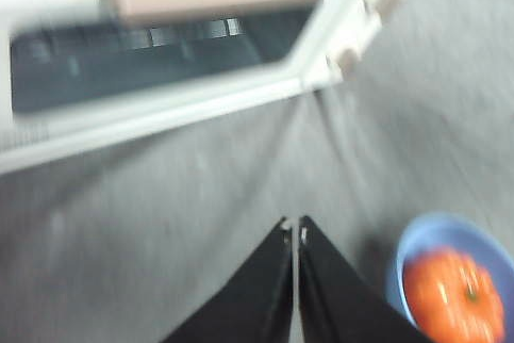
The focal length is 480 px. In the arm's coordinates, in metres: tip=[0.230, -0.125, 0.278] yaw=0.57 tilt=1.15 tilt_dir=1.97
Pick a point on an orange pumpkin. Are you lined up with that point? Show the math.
Orange pumpkin: pixel (450, 291)
Spot straight below the gripper: below the picture
Error right in the picture ~ 0.211 m
Error up in the picture ~ 0.106 m
Picture right, in the arm's axes = (cos(yaw), sin(yaw)) = (cos(0.57), sin(0.57)) = (0.842, 0.540)
Picture up, in the arm's axes = (-sin(yaw), cos(yaw)) = (-0.540, 0.842)
Move = error right * picture right + error up * picture up = 0.211 * (0.842, 0.540) + 0.106 * (-0.540, 0.842) = (0.120, 0.203) m
New position = tip + move = (0.230, -0.125) + (0.120, 0.203) = (0.350, 0.078) m
Distance to move = sqrt(0.120**2 + 0.203**2) = 0.236 m
Lined up (within 0.02 m)? 0.236 >= 0.02, so no
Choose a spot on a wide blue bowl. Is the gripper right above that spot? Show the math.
Wide blue bowl: pixel (433, 231)
Spot straight below the gripper: below the picture
Error right in the picture ~ 0.210 m
Error up in the picture ~ 0.163 m
Picture right, in the arm's axes = (cos(yaw), sin(yaw)) = (cos(0.57), sin(0.57)) = (0.842, 0.540)
Picture up, in the arm's axes = (-sin(yaw), cos(yaw)) = (-0.540, 0.842)
Move = error right * picture right + error up * picture up = 0.210 * (0.842, 0.540) + 0.163 * (-0.540, 0.842) = (0.089, 0.251) m
New position = tip + move = (0.230, -0.125) + (0.089, 0.251) = (0.319, 0.126) m
Distance to move = sqrt(0.089**2 + 0.251**2) = 0.266 m
Lined up (within 0.02 m)? 0.266 >= 0.02, so no
